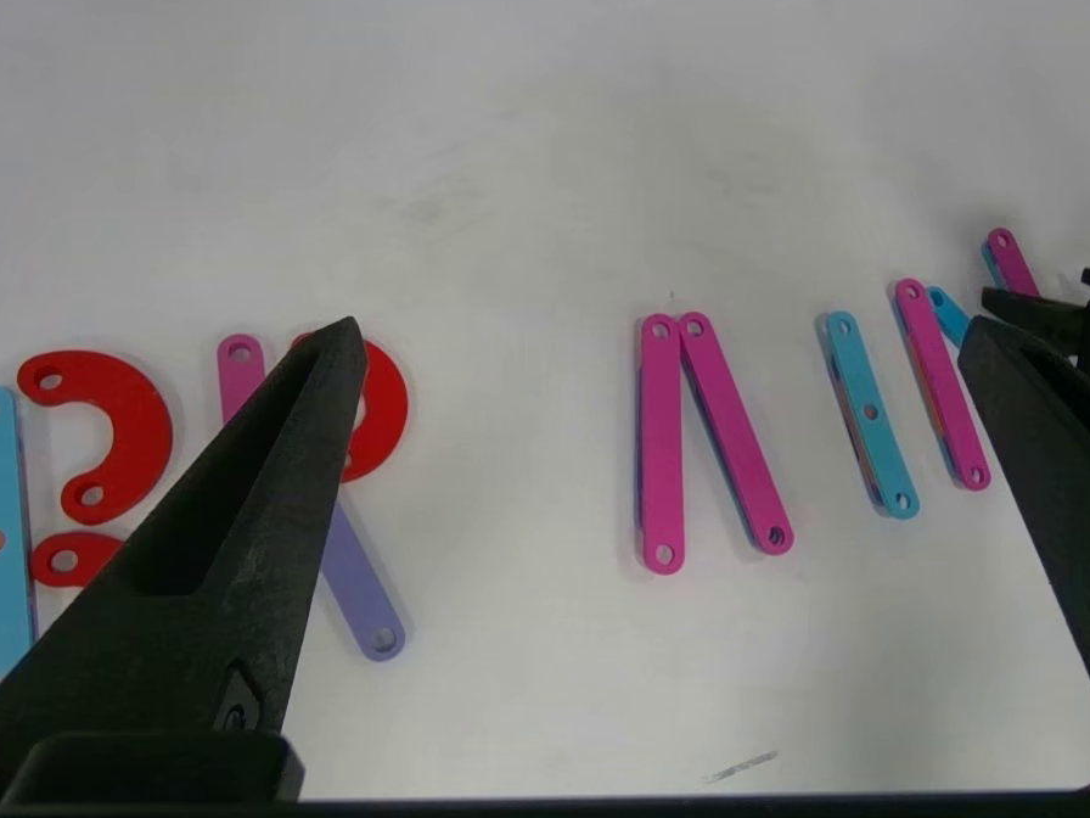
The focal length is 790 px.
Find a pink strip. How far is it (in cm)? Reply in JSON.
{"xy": [943, 391], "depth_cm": 44.8}
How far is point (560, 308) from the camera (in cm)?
39.8
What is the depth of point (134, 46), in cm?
37.3
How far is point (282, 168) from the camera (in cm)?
37.6
